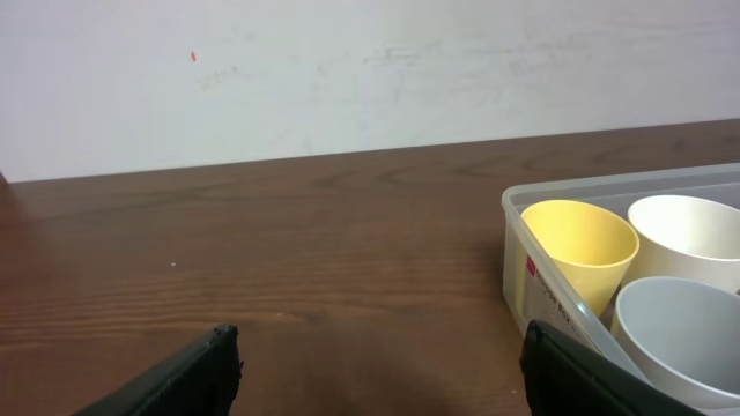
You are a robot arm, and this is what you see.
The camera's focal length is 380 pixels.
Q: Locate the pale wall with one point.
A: (346,69)
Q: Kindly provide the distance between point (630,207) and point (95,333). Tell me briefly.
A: About 44.2cm apart.
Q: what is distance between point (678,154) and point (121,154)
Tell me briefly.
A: Approximately 82.8cm.
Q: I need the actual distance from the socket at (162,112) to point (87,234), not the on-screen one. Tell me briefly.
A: I can't answer that: there isn't a socket in the photo.
